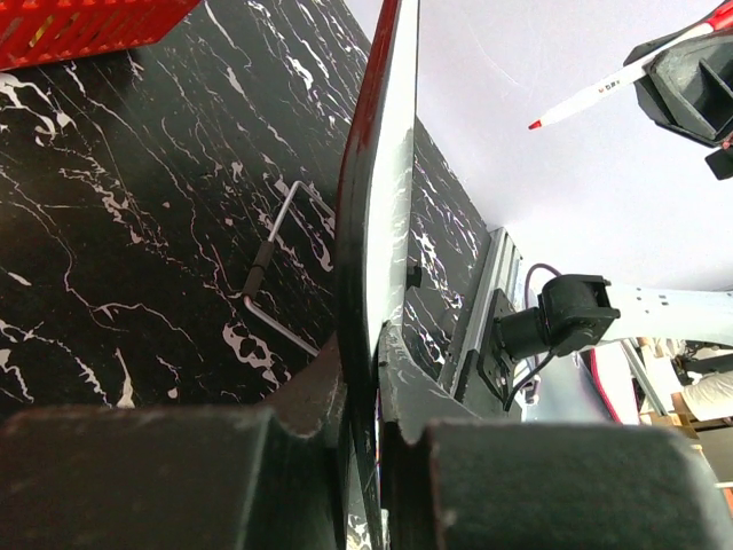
1. please estimate depth for the point at column 620, row 359
I need it in mm. No need to be exact.
1185
2. Relative to the camera, is the point at column 432, row 29 nearer than the point at column 584, row 400?
yes
3. If I drew a straight line from the point at column 441, row 38 to the point at column 620, row 359, how long would it be, in mm? No need to be exact.
940
4. How far does the point at column 116, row 237 lie from the point of view of this shot, in mm? No need to be exact.
262
5. is the point at column 486, row 444 more distant from the lens than the point at column 441, row 38
no
6. Depth reading at the point at column 479, row 343, in mm? No need to be exact.
583
7. Could you work out the distance between the point at column 486, row 444 and the point at column 479, row 343, in mm? No need to be exact.
567
8. How far apart are the point at column 432, row 29 and the point at column 584, row 400 in real space, point to point, in mm? No need to be exact.
722
